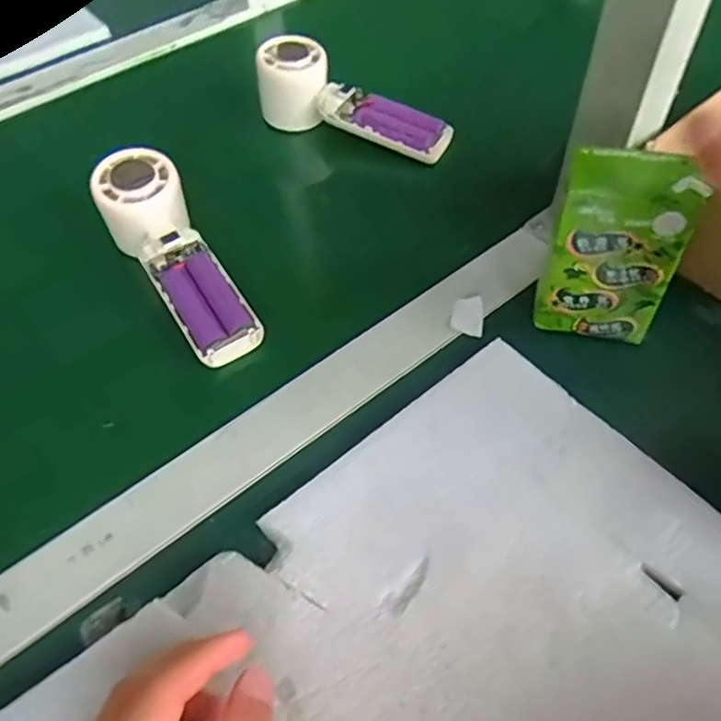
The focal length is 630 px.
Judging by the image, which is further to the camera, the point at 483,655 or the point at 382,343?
the point at 382,343

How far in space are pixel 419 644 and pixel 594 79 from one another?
0.323m

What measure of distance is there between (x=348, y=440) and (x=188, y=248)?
0.173 metres

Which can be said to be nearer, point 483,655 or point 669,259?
point 483,655

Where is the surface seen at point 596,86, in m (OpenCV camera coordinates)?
(0.138, -0.160, 0.372)

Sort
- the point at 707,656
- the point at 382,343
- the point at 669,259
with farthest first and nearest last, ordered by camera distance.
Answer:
the point at 382,343, the point at 669,259, the point at 707,656

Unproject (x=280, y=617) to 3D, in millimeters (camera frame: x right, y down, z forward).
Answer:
(-37, 118, 292)

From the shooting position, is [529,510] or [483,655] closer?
[483,655]

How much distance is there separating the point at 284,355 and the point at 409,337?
0.351m

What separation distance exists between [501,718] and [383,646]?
0.187ft

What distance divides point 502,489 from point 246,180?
490mm

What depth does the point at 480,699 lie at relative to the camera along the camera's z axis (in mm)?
272

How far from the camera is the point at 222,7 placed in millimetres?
666

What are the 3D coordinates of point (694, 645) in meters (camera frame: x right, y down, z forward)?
(0.149, 0.127, 0.283)

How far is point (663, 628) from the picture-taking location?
0.287 m

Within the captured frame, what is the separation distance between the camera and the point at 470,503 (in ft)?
1.066

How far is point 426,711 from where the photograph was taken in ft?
0.889

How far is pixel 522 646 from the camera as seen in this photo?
0.928 ft

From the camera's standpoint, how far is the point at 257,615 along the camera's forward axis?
0.954 ft

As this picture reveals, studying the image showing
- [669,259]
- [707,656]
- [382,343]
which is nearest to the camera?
[707,656]

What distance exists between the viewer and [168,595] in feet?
0.998

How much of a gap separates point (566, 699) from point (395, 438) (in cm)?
14.5

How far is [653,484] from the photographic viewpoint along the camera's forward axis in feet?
1.058
